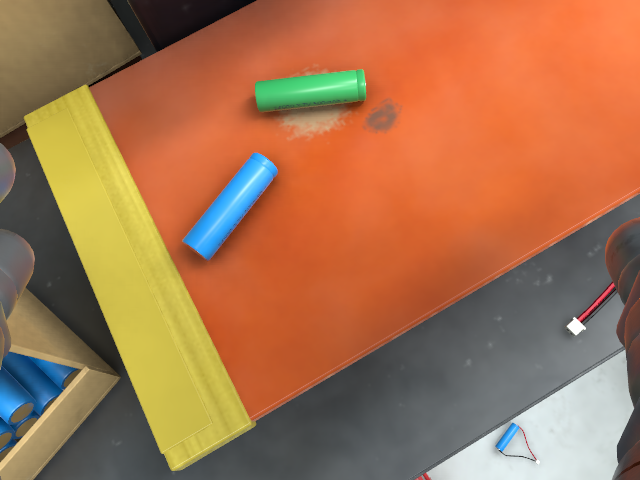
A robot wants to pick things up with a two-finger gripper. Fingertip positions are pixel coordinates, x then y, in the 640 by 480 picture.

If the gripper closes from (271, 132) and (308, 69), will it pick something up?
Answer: Yes

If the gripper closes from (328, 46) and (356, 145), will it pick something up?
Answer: Yes

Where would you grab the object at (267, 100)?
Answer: [[311, 66], [313, 130]]

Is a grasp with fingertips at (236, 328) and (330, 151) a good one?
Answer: No

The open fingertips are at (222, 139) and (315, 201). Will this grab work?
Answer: Yes

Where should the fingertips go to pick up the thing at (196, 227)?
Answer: [[202, 189], [266, 232]]

